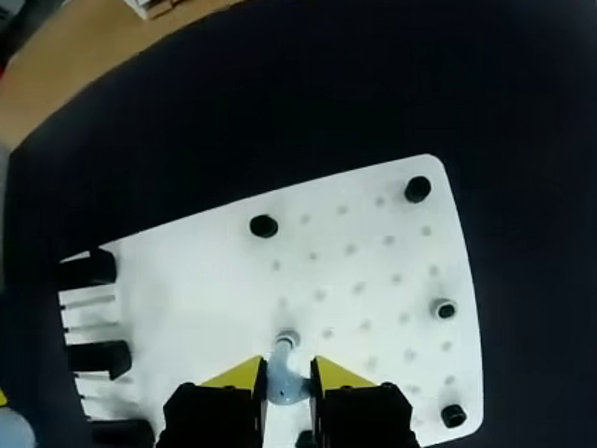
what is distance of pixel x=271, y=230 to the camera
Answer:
15.6 centimetres
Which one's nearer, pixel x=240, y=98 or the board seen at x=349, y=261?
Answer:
the board seen at x=349, y=261
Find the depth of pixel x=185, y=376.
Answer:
16.0 centimetres
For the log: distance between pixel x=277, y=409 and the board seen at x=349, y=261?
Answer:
9.3 centimetres
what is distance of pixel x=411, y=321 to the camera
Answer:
14.0 centimetres
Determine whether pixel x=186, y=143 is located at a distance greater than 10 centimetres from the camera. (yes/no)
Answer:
yes
